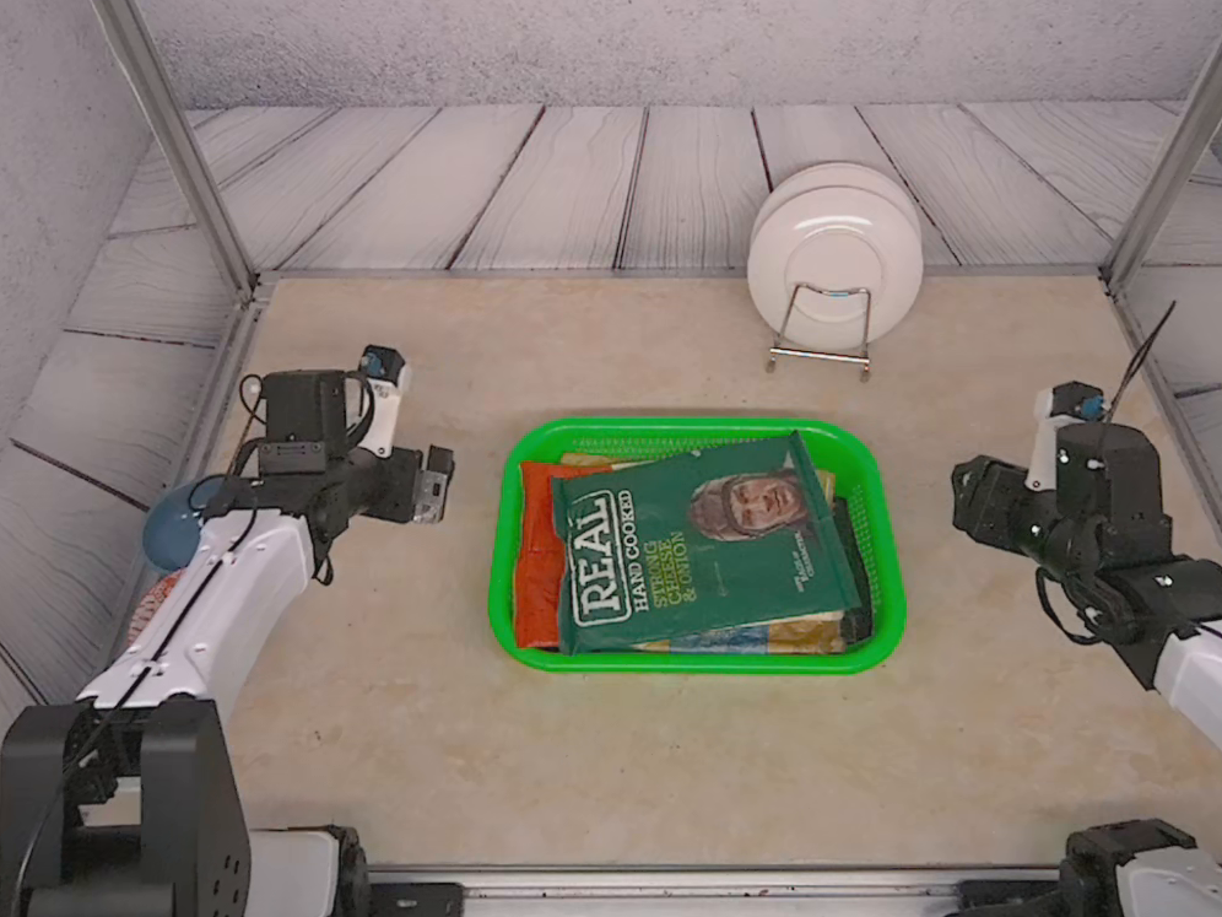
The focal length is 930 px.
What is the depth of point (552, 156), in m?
1.13
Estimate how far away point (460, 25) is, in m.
1.00
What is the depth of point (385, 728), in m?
0.86
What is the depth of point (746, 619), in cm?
79.8
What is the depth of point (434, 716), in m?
0.87
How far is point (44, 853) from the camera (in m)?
0.42
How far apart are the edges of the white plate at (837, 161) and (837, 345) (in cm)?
21.3
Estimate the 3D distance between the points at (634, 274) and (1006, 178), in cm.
49.0
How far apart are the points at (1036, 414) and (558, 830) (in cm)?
54.0
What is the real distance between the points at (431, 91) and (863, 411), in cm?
62.8
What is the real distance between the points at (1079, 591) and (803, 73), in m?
0.64
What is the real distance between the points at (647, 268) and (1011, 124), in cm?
48.6
